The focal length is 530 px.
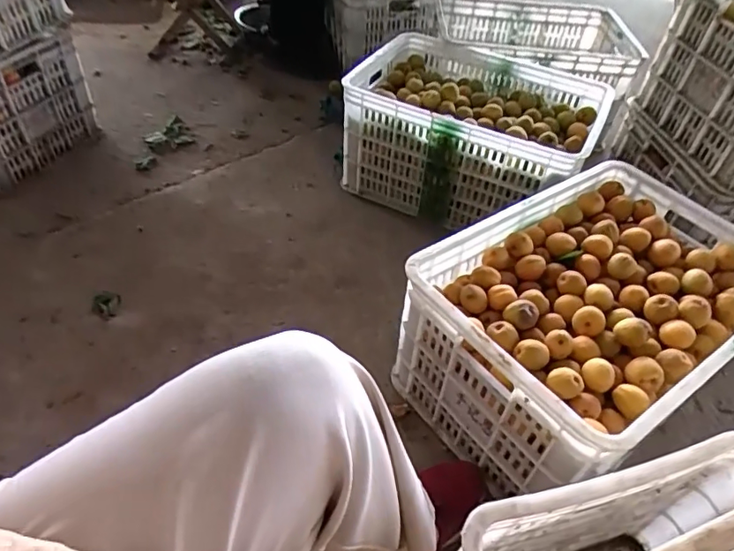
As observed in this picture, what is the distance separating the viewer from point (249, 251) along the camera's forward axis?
3.631 ft

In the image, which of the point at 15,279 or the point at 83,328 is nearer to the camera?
the point at 83,328

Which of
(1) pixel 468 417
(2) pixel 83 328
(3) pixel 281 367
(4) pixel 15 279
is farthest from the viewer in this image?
(4) pixel 15 279

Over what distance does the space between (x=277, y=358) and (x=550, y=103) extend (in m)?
1.090

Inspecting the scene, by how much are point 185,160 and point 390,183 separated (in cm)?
52.5

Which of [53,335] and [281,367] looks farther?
[53,335]

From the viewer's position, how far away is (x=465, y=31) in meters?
1.537

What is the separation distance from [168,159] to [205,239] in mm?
320

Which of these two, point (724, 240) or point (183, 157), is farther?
point (183, 157)

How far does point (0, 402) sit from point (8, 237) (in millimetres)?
435

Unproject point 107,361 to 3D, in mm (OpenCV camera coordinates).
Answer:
(-441, 146, 894)

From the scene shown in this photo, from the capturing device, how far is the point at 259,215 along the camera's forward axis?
1184mm

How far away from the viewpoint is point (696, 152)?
0.964m

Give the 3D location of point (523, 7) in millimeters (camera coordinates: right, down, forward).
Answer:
(450, -769, 1508)

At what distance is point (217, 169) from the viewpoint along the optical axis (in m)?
1.292

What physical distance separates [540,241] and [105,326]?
76.9cm

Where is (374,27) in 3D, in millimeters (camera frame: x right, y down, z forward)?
(22, -731, 1552)

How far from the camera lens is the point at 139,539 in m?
0.293

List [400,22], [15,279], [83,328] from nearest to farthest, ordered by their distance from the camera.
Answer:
[83,328]
[15,279]
[400,22]

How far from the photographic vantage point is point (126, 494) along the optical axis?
11.97 inches

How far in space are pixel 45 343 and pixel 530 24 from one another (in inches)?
58.66

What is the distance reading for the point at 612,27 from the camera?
1.456m

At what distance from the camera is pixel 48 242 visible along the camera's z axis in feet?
3.631
